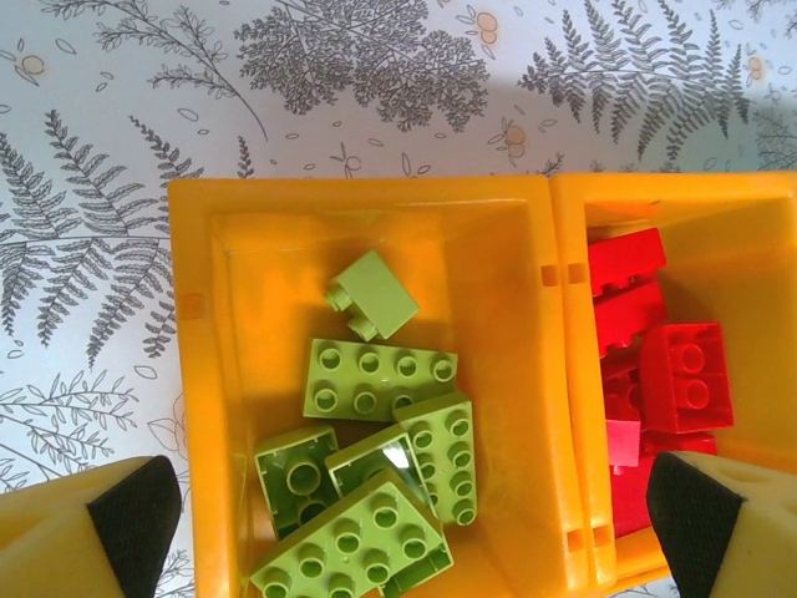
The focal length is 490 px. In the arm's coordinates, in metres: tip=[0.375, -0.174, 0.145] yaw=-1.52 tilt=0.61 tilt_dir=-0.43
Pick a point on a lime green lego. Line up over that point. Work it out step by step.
Lime green lego: at (366, 289)
Spot straight below the gripper: (329, 407)
Offset right in the image ≈ 0.013 m
Offset up in the image ≈ 0.046 m
Image right, in the arm's axes = (cos(yaw), sin(yaw)) = (cos(-1.52), sin(-1.52)) = (0.051, -0.999)
Image up, in the arm's axes = (-sin(yaw), cos(yaw)) = (0.999, 0.051)
Move = offset right × image right + offset up × image up = 0.013 × (0.051, -0.999) + 0.046 × (0.999, 0.051) = (0.047, -0.011) m
Target = tip + move = (0.375, -0.174) + (0.047, -0.011) = (0.422, -0.185) m
Length of the move = √(0.047² + (-0.011)²) = 0.048 m
Lined up already (within 0.02 m)? 0.048 ≥ 0.02, so no
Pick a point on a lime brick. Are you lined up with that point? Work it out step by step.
Lime brick: at (358, 380)
Spot straight below the gripper: (329, 407)
Offset right in the image ≈ 0.012 m
Offset up in the image ≈ 0.010 m
Image right, in the arm's axes = (cos(yaw), sin(yaw)) = (cos(-1.52), sin(-1.52)) = (0.051, -0.999)
Image up, in the arm's axes = (-sin(yaw), cos(yaw)) = (0.999, 0.051)
Move = offset right × image right + offset up × image up = 0.012 × (0.051, -0.999) + 0.010 × (0.999, 0.051) = (0.011, -0.011) m
Target = tip + move = (0.375, -0.174) + (0.011, -0.011) = (0.386, -0.185) m
Length of the move = √(0.011² + (-0.011)²) = 0.016 m
Lined up (within 0.02 m)? 0.016 < 0.02, so yes
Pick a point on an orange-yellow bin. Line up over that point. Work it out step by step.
Orange-yellow bin: at (468, 243)
Spot straight below the gripper: (329, 407)
Offset right in the image ≈ 0.058 m
Offset up in the image ≈ 0.067 m
Image right, in the arm's axes = (cos(yaw), sin(yaw)) = (cos(-1.52), sin(-1.52)) = (0.051, -0.999)
Image up, in the arm's axes = (-sin(yaw), cos(yaw)) = (0.999, 0.051)
Move = offset right × image right + offset up × image up = 0.058 × (0.051, -0.999) + 0.067 × (0.999, 0.051) = (0.070, -0.055) m
Target = tip + move = (0.375, -0.174) + (0.070, -0.055) = (0.445, -0.229) m
Length of the move = √(0.070² + (-0.055)²) = 0.089 m
Lined up already (within 0.02 m)? 0.089 ≥ 0.02, so no
